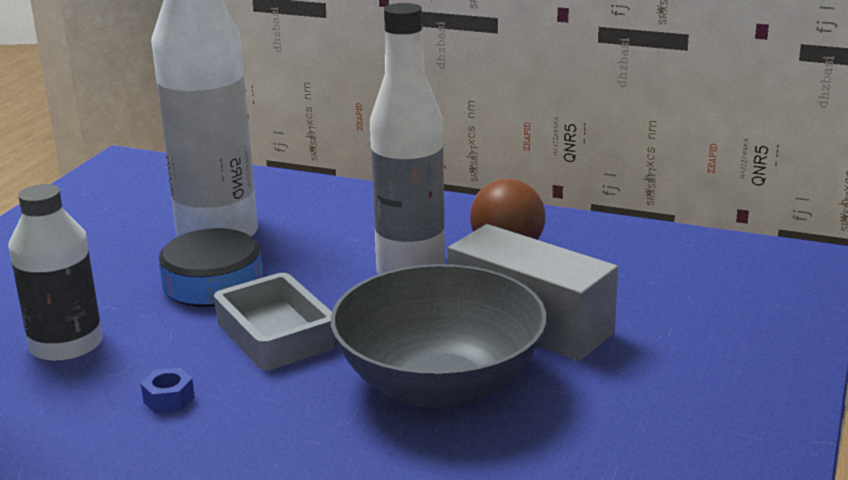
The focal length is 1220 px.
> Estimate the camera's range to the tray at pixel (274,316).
38.8 inches
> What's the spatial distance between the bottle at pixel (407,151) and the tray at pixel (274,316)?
6.7 inches
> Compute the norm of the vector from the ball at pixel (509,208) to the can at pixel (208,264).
10.1 inches
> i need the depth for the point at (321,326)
36.6 inches
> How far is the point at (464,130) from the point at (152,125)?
75.1 inches
